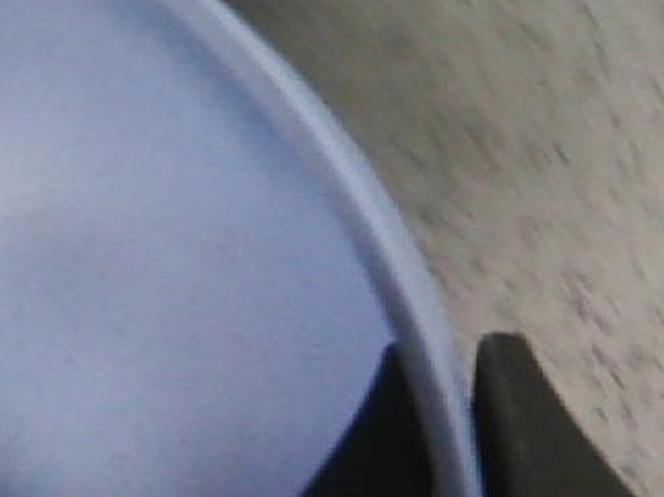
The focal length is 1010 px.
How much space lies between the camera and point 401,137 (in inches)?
8.55

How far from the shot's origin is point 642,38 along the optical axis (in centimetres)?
21.0

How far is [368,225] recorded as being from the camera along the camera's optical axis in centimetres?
16.1

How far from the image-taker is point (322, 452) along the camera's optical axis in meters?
0.158

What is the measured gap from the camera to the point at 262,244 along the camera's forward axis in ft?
0.498

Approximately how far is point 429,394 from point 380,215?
2.54 inches

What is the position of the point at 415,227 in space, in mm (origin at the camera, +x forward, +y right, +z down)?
(216, 18, -4)

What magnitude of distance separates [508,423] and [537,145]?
12.9cm

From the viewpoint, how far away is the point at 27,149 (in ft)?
0.526

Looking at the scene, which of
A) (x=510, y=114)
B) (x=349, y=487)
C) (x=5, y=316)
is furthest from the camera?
(x=510, y=114)

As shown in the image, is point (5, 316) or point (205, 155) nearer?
point (205, 155)

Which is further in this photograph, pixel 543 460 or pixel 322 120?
pixel 322 120

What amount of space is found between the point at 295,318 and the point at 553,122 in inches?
3.44

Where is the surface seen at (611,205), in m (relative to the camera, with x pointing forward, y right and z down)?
(0.211, 0.060, -0.009)

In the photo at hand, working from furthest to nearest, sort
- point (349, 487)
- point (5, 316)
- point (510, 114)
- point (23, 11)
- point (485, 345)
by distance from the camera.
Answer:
point (510, 114) → point (5, 316) → point (23, 11) → point (485, 345) → point (349, 487)

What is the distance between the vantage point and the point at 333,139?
15.9 cm

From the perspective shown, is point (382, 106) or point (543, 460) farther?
point (382, 106)

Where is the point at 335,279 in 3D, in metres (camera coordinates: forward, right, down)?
(0.149, 0.001, 0.004)

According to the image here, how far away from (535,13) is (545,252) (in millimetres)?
52

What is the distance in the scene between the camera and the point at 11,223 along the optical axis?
0.550 ft

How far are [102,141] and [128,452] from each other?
5.1cm

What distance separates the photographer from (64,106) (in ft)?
0.506

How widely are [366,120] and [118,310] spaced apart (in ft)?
0.243
